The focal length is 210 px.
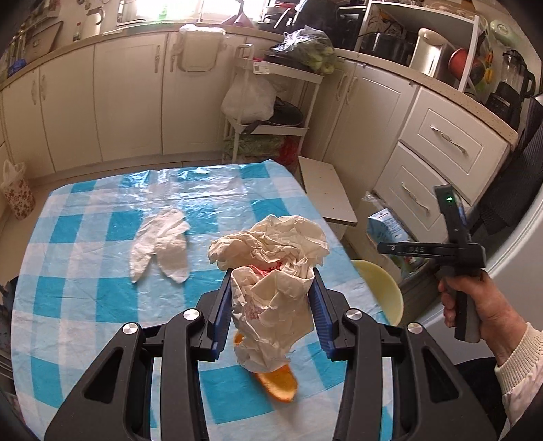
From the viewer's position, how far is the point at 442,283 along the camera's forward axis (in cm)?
20.4

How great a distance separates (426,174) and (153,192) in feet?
2.32

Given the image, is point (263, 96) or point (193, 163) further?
point (193, 163)

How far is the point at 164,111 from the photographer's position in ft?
2.73

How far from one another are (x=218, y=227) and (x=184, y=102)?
87.0cm

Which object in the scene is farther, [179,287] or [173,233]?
[173,233]

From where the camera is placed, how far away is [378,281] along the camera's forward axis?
53.3cm

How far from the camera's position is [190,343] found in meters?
0.06

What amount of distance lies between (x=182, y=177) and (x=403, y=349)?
14.31 inches

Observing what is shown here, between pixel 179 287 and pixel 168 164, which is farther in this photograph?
pixel 168 164

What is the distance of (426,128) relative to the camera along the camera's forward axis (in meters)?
0.47

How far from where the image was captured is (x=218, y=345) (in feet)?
0.21

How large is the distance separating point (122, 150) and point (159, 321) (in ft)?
3.57

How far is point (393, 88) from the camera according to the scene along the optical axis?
541 millimetres

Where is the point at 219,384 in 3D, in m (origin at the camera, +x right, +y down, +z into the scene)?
(-0.047, 0.149, 0.146)

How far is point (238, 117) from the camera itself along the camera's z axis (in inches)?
31.20

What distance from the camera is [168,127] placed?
35.50 inches

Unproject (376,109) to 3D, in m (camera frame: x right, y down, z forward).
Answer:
(0.388, -0.409, 0.637)

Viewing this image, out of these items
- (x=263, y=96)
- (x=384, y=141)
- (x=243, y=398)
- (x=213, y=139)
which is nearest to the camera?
(x=243, y=398)

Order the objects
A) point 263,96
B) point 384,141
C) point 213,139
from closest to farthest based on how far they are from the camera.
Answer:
point 384,141
point 263,96
point 213,139

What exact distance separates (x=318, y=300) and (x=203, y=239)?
0.20 meters

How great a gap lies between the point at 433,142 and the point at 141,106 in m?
1.19

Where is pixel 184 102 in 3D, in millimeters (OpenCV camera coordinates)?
(-414, -564, 839)
